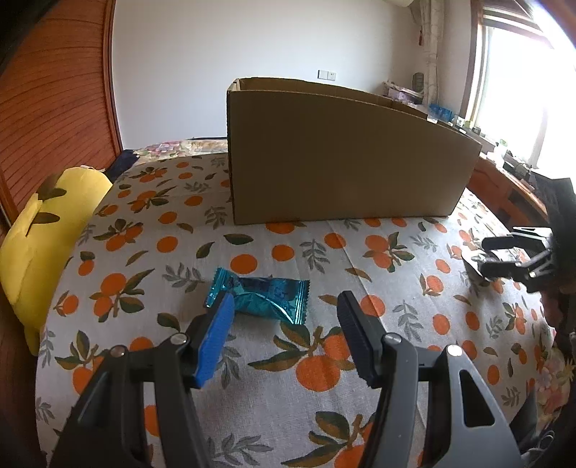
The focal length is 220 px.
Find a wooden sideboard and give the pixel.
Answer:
[511,184]

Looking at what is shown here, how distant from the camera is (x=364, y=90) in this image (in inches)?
66.52

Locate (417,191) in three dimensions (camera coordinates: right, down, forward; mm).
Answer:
(148, -54, 215)

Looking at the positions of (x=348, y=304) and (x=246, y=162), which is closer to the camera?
(x=348, y=304)

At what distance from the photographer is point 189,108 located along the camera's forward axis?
4.940 ft

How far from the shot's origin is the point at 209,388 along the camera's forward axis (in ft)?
0.330

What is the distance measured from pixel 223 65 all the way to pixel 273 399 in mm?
1985

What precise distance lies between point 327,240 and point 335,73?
6.695 ft

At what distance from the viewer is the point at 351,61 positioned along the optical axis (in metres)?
1.470

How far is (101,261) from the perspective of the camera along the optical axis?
0.153 metres

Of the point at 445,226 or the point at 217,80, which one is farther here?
the point at 217,80

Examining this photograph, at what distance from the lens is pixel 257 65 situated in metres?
1.390

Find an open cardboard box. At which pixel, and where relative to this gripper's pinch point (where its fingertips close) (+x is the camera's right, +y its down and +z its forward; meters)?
(342, 158), offset (0.047, -0.101, 0.042)

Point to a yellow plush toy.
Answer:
(43, 230)

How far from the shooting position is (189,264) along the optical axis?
166 millimetres

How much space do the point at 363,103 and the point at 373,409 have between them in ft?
0.683

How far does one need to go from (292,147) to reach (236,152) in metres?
0.042

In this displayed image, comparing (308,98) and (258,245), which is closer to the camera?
(308,98)

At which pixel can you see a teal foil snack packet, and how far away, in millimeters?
(259,294), 135 millimeters

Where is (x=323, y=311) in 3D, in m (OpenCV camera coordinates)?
(0.026, 0.051, 0.147)

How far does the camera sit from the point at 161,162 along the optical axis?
1.002ft
